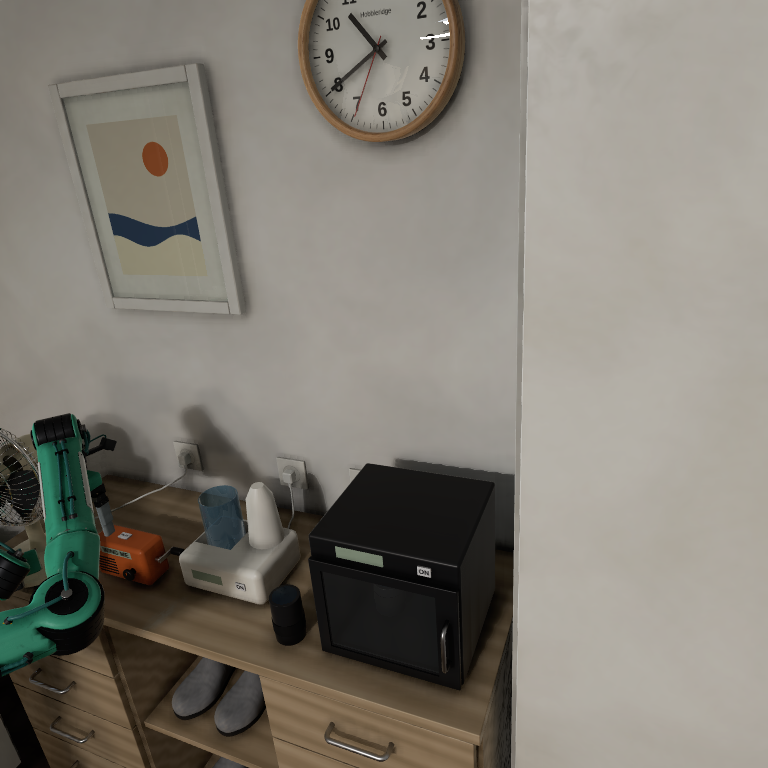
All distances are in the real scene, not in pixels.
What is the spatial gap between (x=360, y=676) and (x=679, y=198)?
3.078 feet

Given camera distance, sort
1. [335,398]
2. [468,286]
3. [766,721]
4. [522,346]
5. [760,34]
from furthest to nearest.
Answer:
1. [335,398]
2. [468,286]
3. [766,721]
4. [522,346]
5. [760,34]

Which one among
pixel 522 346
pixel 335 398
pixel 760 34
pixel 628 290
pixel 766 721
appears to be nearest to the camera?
pixel 760 34

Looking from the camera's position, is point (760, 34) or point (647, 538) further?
point (647, 538)

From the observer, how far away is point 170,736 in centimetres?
155.8

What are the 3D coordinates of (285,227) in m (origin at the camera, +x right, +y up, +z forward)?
(-0.211, 0.336, 1.272)

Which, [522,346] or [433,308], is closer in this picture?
[522,346]

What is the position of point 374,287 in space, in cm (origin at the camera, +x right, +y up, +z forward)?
(-2.0, 20.3, 124.7)

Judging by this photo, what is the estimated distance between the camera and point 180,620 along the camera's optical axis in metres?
1.25

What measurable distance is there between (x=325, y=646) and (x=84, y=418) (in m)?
1.10

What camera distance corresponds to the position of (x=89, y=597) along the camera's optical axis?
89.4cm

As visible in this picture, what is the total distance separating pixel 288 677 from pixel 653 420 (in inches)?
31.70

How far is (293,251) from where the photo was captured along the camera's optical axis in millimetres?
1288

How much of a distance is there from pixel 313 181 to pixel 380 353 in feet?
1.26

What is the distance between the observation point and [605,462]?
2.606 feet

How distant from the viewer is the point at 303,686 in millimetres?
1099

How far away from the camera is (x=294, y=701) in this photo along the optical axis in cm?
113.1

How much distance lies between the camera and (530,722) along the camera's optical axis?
1.04 metres

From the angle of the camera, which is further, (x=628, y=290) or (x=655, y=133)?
(x=628, y=290)

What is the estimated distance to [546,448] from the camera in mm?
820

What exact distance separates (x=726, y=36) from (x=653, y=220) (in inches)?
7.07

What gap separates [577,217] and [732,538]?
0.46m

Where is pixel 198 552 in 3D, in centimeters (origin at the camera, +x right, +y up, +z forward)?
(-41.2, -37.4, 131.6)
